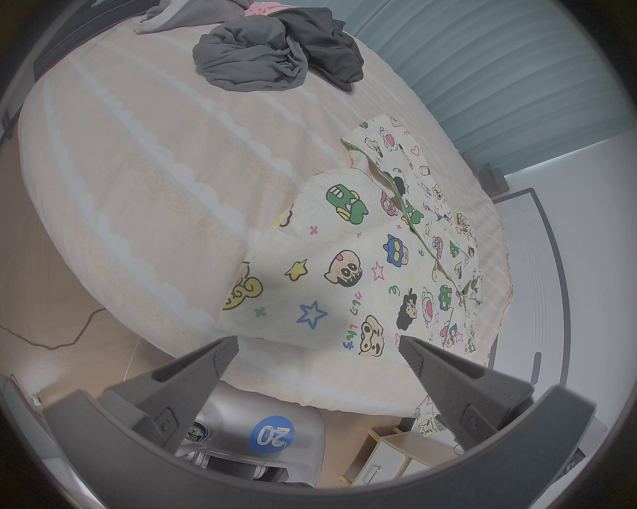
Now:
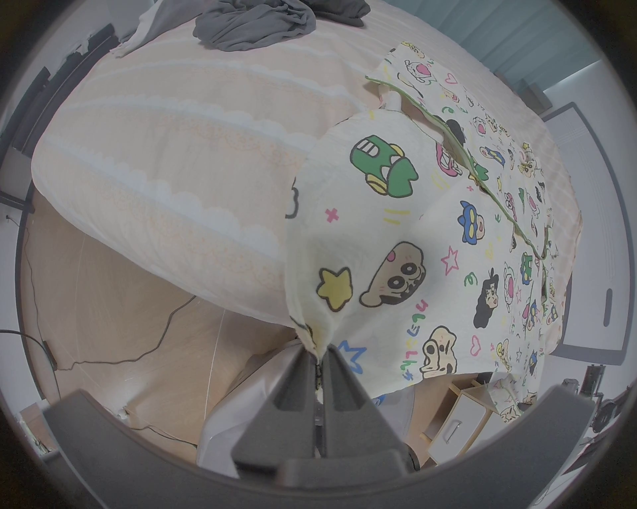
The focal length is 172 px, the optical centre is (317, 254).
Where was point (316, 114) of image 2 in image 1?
[251, 188]
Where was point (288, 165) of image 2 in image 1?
[209, 237]
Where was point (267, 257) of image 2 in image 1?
[174, 314]
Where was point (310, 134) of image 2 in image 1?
[237, 210]
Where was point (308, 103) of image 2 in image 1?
[249, 174]
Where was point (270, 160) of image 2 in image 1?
[195, 228]
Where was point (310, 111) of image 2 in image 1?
[247, 184]
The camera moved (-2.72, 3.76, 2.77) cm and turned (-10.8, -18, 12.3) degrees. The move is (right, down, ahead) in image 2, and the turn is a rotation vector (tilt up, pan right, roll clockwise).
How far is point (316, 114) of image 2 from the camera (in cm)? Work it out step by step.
Match in image 1: (251, 188)
Lens distortion: too large to triangulate
Depth by eye ≈ 11.7 cm
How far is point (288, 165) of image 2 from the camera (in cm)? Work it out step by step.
Match in image 1: (209, 237)
Lens distortion: too large to triangulate
Depth by eye ≈ 10.9 cm
